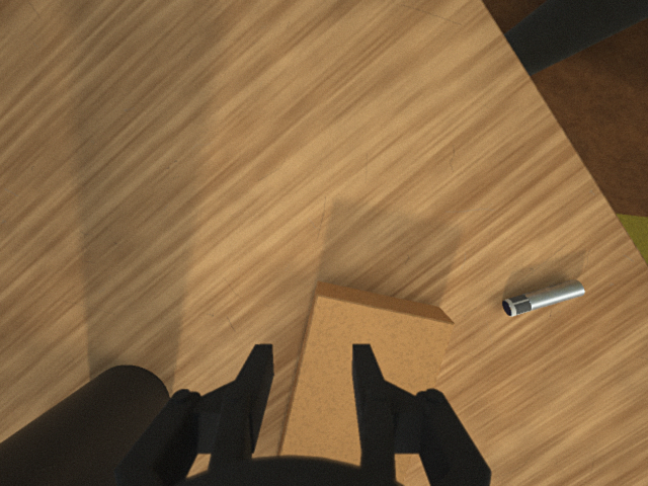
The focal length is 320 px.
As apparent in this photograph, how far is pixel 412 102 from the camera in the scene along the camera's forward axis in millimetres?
180

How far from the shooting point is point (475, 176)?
18.8 centimetres

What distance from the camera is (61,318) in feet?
0.663

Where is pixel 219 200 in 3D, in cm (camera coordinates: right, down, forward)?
(-6.1, -2.4, 18.9)

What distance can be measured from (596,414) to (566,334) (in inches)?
2.56

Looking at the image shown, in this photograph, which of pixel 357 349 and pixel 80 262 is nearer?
pixel 357 349

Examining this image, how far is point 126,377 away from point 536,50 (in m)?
0.663

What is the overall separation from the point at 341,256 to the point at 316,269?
0.69 inches

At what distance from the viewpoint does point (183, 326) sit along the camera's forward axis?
204 mm

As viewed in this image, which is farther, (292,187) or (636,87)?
(636,87)

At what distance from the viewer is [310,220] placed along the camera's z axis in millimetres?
192

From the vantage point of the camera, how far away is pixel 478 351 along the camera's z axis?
209mm

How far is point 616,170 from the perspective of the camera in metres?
0.599

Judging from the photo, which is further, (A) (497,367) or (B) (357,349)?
(A) (497,367)

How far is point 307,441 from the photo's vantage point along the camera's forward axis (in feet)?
0.629

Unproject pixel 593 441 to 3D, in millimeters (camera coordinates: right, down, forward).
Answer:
(185, 137, 223)

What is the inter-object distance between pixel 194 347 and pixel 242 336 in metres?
0.032
